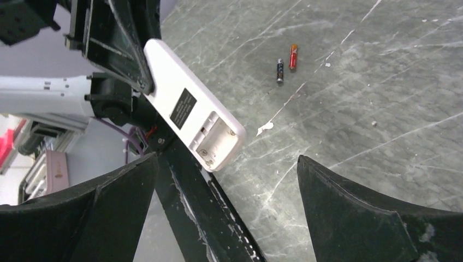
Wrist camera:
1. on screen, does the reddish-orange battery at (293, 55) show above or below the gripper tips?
Above.
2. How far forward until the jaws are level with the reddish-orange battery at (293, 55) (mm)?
Around 255 mm.
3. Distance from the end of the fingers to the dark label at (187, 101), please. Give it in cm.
Around 7.9 cm.
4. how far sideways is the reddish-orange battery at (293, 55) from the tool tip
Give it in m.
0.098 m right.
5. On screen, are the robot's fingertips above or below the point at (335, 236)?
Above.
